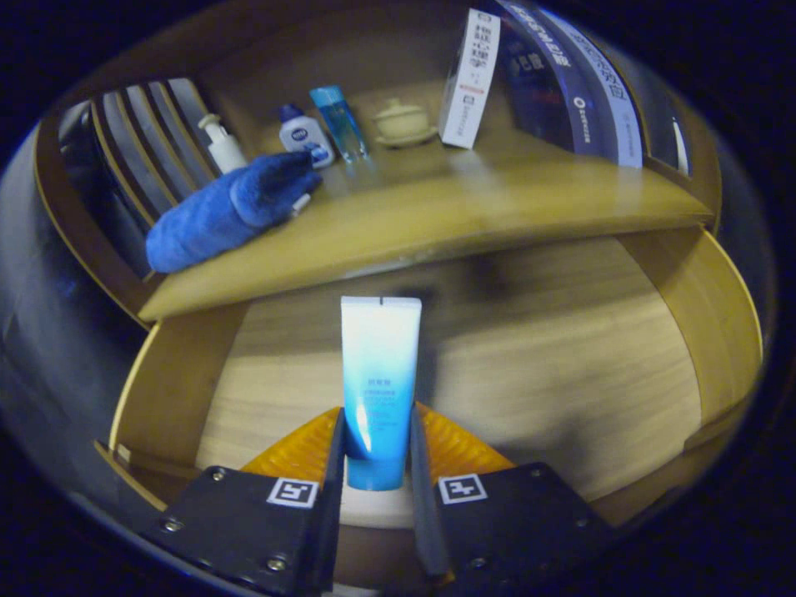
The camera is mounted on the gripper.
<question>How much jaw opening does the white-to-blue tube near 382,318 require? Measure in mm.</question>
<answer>33 millimetres</answer>
